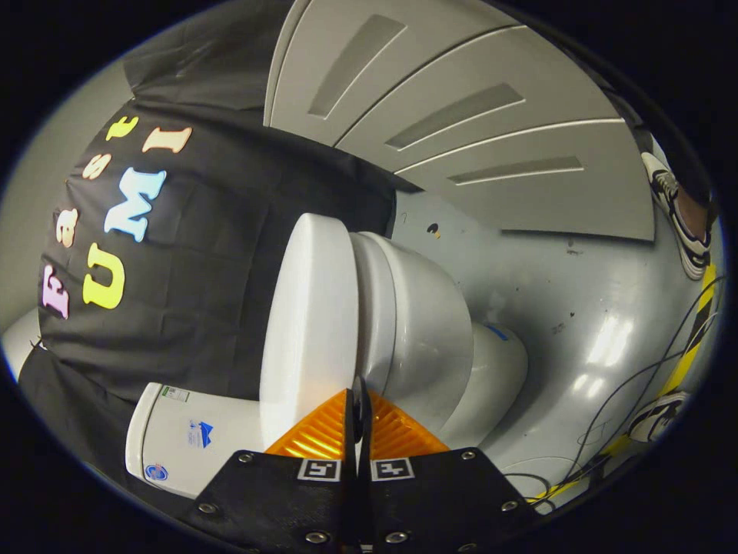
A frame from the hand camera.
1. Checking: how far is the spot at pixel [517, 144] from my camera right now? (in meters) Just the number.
0.186
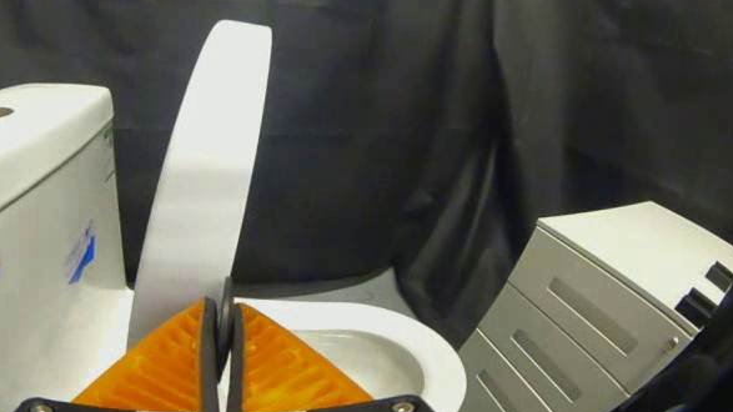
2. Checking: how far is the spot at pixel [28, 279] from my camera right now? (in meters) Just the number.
0.213
